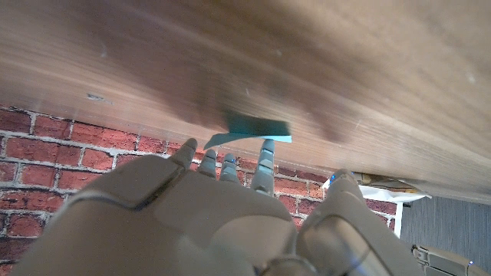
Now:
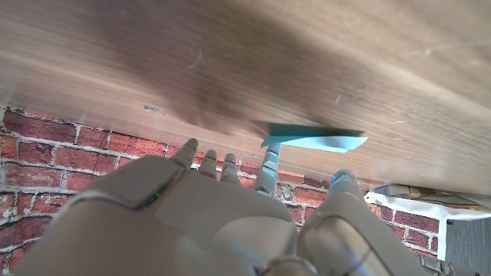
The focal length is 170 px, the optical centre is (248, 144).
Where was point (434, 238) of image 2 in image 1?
[392, 219]
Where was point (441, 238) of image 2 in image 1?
[398, 219]
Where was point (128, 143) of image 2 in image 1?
[94, 134]
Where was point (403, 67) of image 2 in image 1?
[272, 65]
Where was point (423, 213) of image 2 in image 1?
[373, 197]
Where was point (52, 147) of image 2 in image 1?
[2, 137]
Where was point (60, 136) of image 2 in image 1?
[11, 125]
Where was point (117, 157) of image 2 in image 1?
[82, 148]
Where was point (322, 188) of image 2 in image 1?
[295, 177]
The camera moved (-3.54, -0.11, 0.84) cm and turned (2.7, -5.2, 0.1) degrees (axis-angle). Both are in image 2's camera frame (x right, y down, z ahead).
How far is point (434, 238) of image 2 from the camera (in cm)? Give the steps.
Same point in image 1: (392, 219)
Lens distortion: small, but non-square pixels can throw off triangulation
Depth ~ 79.1 cm
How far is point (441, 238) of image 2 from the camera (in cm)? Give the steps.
Same point in image 1: (398, 219)
Lens distortion: small, but non-square pixels can throw off triangulation
Depth ~ 78.8 cm
